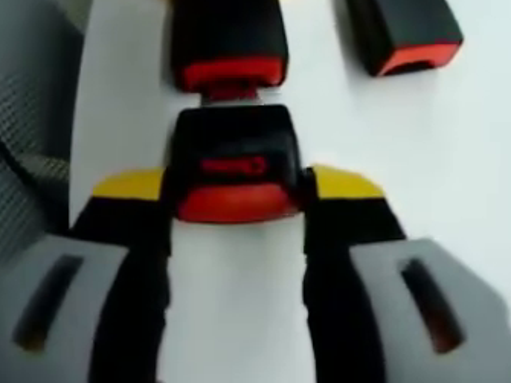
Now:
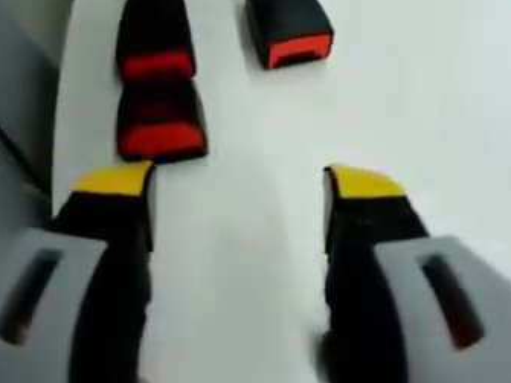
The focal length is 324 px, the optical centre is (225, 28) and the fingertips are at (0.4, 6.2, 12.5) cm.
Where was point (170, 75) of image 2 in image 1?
[248, 79]
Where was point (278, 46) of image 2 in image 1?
[403, 51]
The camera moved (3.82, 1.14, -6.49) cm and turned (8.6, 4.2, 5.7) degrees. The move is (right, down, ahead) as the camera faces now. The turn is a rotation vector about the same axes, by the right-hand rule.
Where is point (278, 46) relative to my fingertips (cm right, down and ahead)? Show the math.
In image 1: (403, 51)
Lens distortion: too large to triangulate
Depth ≈ 20.0 cm
Right of the camera = (x − centre x) × depth / focal length = (278 − 225) × 20.0 / 324 = 3.3 cm
Down from the camera = (y − centre y) × depth / focal length = (46 − 28) × 20.0 / 324 = 1.1 cm
Offset = (right, down, depth) − fingertips = (3.3, 1.1, 20.0) − (0.4, 6.2, 12.5) = (2.9, -5.1, 7.5) cm
If I closed now, would that point be between the fingertips? no
